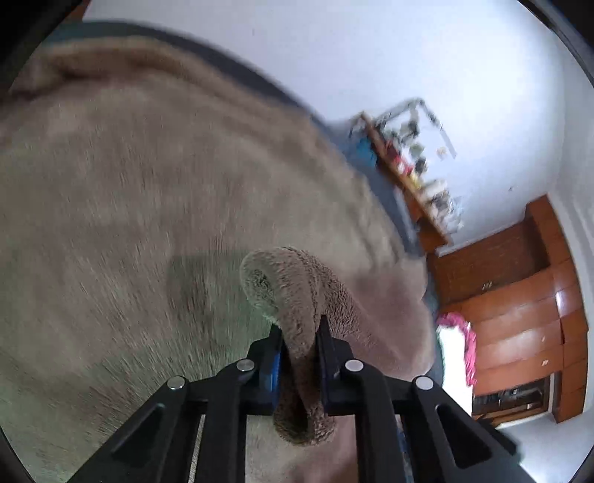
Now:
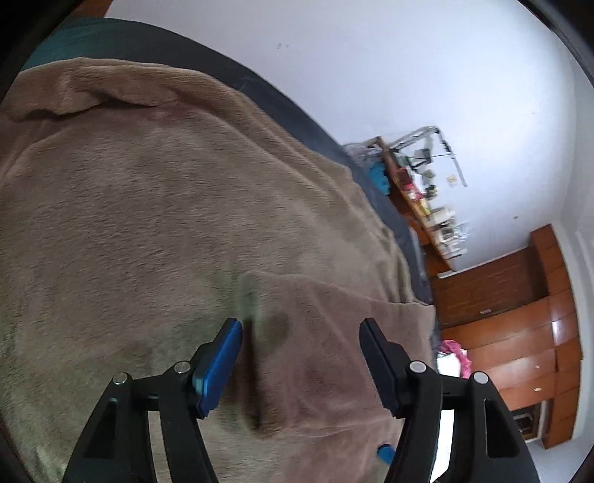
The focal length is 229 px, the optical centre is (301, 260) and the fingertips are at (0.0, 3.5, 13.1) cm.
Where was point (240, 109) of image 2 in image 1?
[192, 68]
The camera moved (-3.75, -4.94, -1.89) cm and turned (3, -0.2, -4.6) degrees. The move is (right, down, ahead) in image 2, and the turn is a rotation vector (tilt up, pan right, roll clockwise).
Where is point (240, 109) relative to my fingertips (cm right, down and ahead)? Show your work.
In image 1: (192, 68)
Lens distortion: too large to triangulate
Depth by eye: about 17.7 cm
Right of the camera: about -5.7 cm
Down from the camera: about -14.3 cm
From the fingertips = (right, down, depth) - fingertips = (-5.7, -14.3, 17.7) - (0.0, 3.5, 13.1) = (-5.7, -17.8, 4.6) cm
Would closing now pinch that exact spot? no
